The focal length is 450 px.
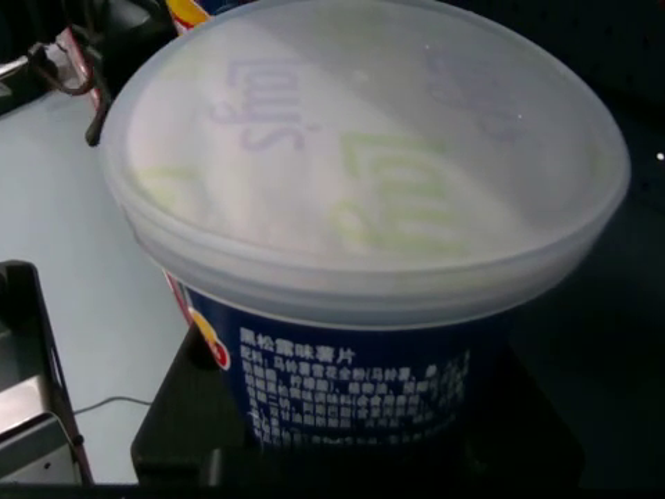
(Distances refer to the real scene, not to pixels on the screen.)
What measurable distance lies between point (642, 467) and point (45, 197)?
7.560 feet

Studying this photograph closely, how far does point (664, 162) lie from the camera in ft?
1.066

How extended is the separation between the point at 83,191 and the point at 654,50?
7.023 ft

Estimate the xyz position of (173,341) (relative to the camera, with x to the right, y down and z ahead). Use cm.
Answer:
(-52.6, 30.5, 144.7)

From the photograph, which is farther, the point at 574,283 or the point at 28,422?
the point at 28,422

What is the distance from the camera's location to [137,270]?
5.374ft

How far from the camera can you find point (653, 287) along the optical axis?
0.296 meters

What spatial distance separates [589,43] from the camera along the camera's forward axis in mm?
336

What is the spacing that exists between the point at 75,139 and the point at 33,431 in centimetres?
222.8

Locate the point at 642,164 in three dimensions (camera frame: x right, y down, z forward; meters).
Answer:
(0.215, -0.060, 0.335)

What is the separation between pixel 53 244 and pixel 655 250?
1.986 meters

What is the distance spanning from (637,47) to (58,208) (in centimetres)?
213.7

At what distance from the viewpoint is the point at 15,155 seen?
2.214 m

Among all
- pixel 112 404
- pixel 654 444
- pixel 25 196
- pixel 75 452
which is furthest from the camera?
pixel 25 196

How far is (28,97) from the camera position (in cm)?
257.2

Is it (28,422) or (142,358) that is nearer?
(28,422)

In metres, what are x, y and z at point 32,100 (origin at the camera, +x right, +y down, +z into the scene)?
(-1.840, -0.915, 2.592)

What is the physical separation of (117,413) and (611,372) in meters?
1.346

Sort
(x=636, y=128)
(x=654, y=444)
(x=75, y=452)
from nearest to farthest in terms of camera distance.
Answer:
(x=654, y=444), (x=636, y=128), (x=75, y=452)

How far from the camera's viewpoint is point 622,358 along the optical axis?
27.4 centimetres

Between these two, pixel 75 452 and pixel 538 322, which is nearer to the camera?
pixel 538 322

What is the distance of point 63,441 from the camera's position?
44.1 cm

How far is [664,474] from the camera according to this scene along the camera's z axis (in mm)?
237
